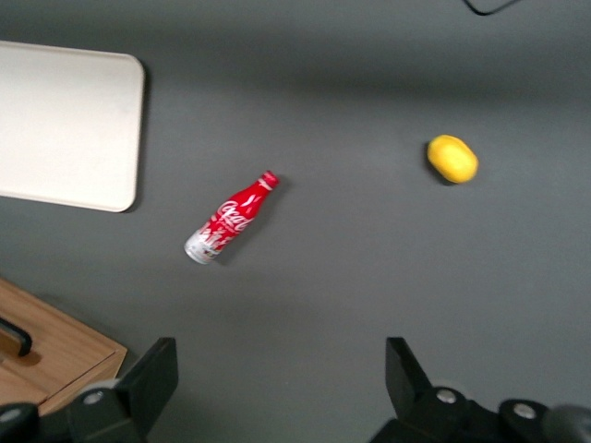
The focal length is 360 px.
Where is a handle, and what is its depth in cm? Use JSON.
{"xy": [6, 327], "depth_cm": 53.7}
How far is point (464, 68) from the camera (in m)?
0.554
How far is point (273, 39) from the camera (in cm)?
57.5
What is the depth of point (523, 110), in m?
0.553
